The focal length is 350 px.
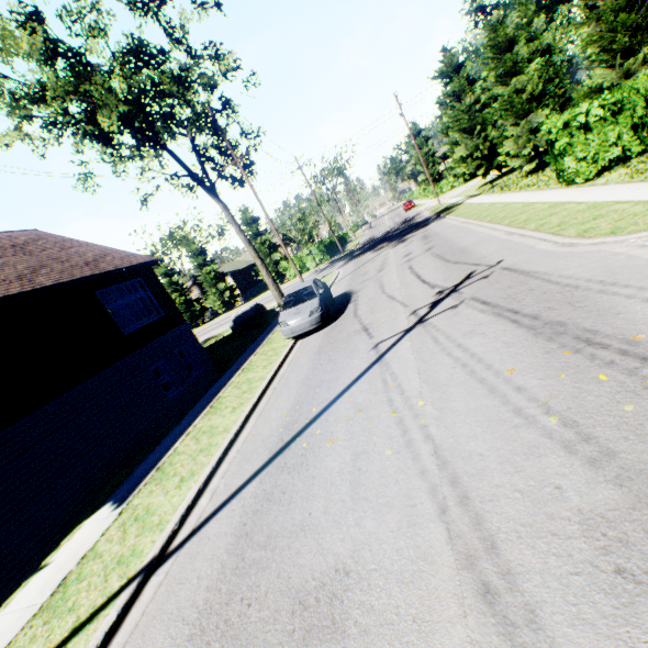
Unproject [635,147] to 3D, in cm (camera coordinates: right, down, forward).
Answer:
(1181, -668, 1313)

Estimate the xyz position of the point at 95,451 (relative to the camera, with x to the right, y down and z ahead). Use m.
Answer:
(-7.56, 4.23, 11.74)

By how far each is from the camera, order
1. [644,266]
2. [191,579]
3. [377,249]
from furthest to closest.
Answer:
[377,249]
[644,266]
[191,579]

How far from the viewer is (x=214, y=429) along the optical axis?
29.3 ft

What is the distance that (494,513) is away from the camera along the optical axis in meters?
3.35

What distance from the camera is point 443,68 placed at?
30898mm

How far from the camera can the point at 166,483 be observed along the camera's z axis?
7.42 metres

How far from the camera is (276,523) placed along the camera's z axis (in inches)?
188

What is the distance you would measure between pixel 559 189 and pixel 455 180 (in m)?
42.7

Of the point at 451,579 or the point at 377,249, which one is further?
the point at 377,249

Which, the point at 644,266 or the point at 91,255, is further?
the point at 91,255

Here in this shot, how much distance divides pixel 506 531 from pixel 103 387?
13812mm

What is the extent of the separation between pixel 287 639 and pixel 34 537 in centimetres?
997

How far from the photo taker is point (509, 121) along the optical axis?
23443 millimetres

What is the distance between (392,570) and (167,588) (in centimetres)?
326

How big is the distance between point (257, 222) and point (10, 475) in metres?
37.7

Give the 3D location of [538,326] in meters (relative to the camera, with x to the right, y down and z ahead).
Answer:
(3.68, 0.05, 5.96)

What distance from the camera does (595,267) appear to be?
22.6 ft

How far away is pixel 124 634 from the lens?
4340mm

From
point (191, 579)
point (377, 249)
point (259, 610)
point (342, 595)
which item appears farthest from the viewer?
point (377, 249)

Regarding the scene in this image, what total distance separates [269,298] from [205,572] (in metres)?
33.4

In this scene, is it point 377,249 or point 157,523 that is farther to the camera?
point 377,249

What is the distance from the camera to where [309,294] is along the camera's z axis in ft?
47.1
